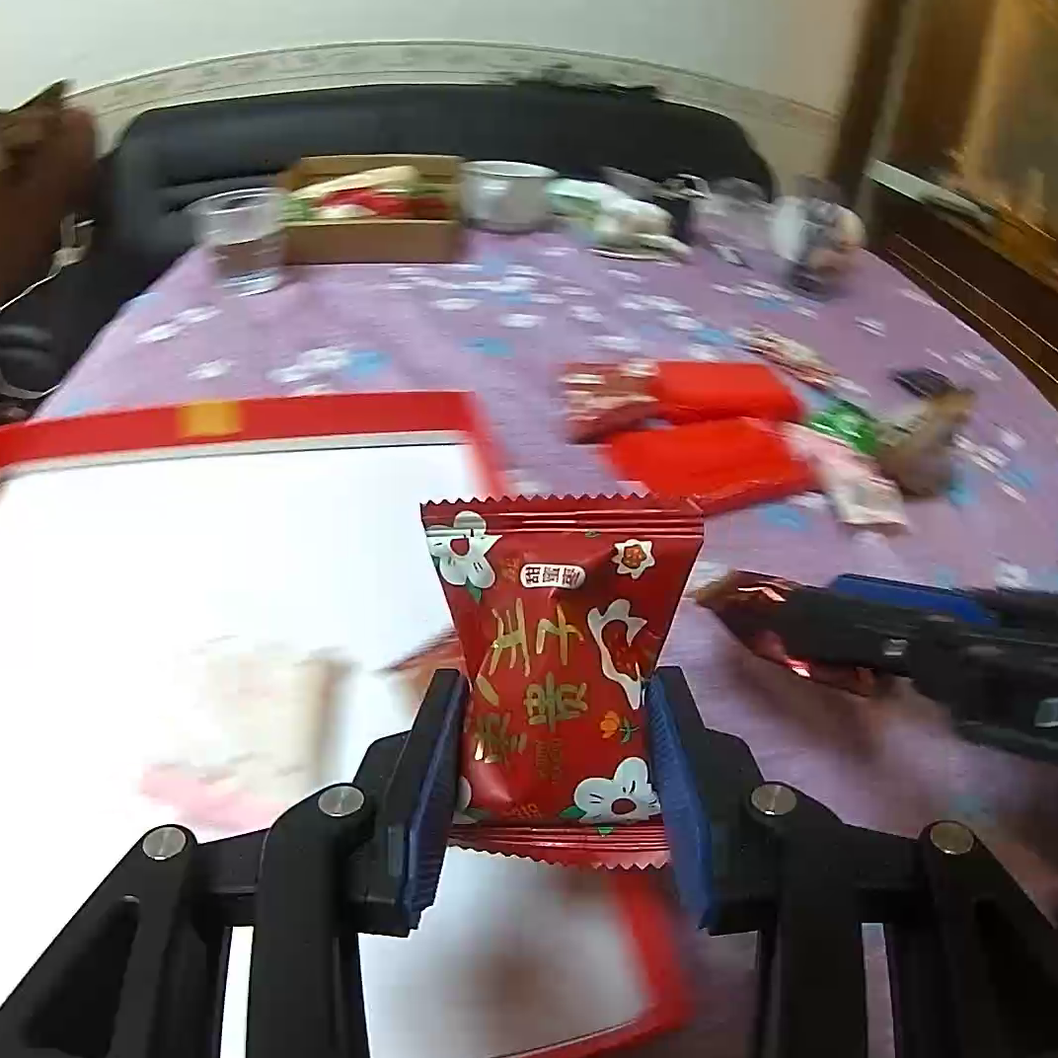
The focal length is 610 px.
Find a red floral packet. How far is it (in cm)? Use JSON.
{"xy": [561, 594], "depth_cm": 10.4}
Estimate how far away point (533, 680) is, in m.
0.102
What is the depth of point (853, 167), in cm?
141.7
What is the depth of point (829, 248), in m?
0.554
